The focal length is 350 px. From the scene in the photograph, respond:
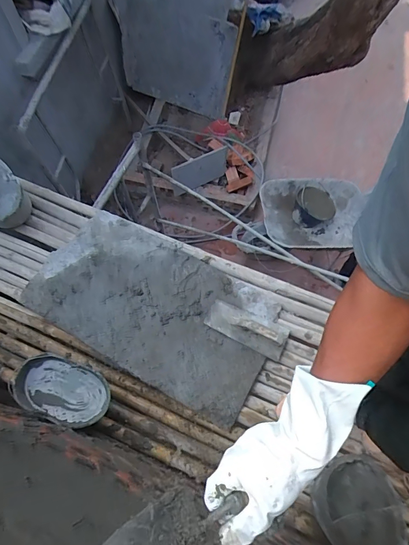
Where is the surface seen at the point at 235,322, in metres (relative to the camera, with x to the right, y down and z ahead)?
(0.115, 0.183, 1.282)

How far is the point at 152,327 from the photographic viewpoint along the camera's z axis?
4.225 feet

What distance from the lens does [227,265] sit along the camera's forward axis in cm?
143.0

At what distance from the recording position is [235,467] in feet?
1.275

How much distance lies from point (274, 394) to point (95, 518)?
929mm

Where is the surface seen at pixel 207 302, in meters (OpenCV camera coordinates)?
(0.010, 0.114, 1.337)

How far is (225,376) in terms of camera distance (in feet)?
4.005

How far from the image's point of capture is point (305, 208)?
7.459 feet

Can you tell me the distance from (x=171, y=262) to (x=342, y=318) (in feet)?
3.492

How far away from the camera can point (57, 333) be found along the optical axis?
1.319 m

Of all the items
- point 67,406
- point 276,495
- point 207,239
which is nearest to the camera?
point 276,495

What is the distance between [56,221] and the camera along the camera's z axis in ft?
5.103

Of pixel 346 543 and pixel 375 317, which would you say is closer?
pixel 375 317

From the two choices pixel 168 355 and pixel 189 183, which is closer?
pixel 168 355

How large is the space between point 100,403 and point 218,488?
775mm

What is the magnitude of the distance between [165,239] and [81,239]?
0.357m

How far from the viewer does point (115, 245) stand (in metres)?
1.454

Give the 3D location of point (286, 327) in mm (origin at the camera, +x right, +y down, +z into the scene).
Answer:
(310, 207, 1315)

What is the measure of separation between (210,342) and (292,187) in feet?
5.105

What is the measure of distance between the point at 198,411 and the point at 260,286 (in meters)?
0.525

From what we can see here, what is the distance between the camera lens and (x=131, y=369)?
1.239 metres

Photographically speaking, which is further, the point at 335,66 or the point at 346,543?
the point at 335,66

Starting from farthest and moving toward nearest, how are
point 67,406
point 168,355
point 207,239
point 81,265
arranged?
point 207,239 > point 81,265 > point 168,355 > point 67,406
